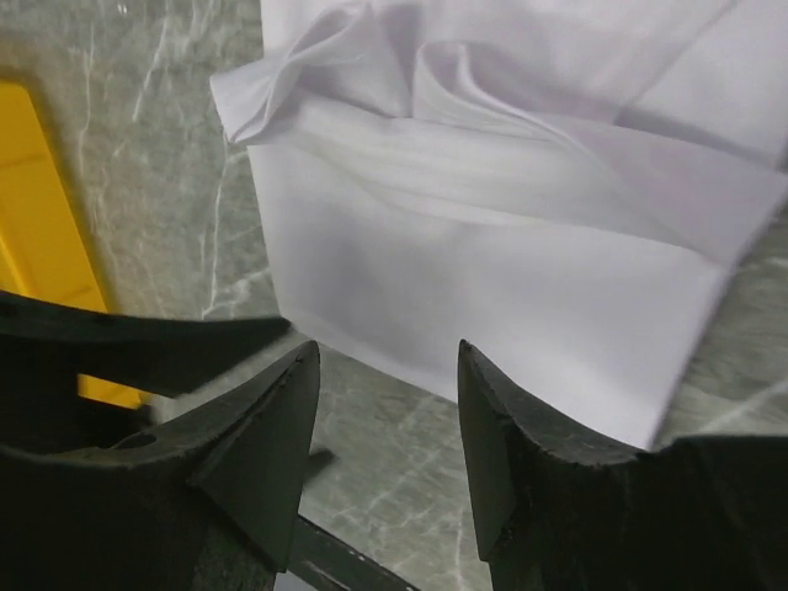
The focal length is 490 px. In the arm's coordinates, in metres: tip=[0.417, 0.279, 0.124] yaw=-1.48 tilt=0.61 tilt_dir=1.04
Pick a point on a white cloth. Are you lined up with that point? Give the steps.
White cloth: at (452, 196)
Where the gripper would land if lowered vertically: (503, 236)
Gap right in the picture ~ -0.019 m
Gap up in the picture ~ 0.021 m
Picture right, in the arm's axes = (cos(yaw), sin(yaw)) = (cos(-1.48), sin(-1.48)) = (0.091, -0.996)
Picture up, in the arm's axes = (-sin(yaw), cos(yaw)) = (0.996, 0.091)
Move = gap right * picture right + gap up * picture up = -0.019 * (0.091, -0.996) + 0.021 * (0.996, 0.091) = (0.019, 0.021) m
Goal = tip + move = (0.417, 0.279) + (0.019, 0.021) = (0.436, 0.300) m
Length of the move = sqrt(0.019**2 + 0.021**2) = 0.028 m
Lined up (within 0.02 m)? 0.028 >= 0.02, so no
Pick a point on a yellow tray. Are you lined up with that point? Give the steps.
Yellow tray: at (44, 253)
Where the gripper would land if lowered vertically: (503, 236)
Gap right in the picture ~ -0.375 m
Gap up in the picture ~ -0.079 m
Picture right, in the arm's axes = (cos(yaw), sin(yaw)) = (cos(-1.48), sin(-1.48)) = (0.091, -0.996)
Picture up, in the arm's axes = (-sin(yaw), cos(yaw)) = (0.996, 0.091)
Move = gap right * picture right + gap up * picture up = -0.375 * (0.091, -0.996) + (-0.079) * (0.996, 0.091) = (-0.113, 0.366) m
Goal = tip + move = (0.417, 0.279) + (-0.113, 0.366) = (0.304, 0.645) m
Length of the move = sqrt((-0.113)**2 + 0.366**2) = 0.383 m
Lined up (within 0.02 m)? 0.383 >= 0.02, so no
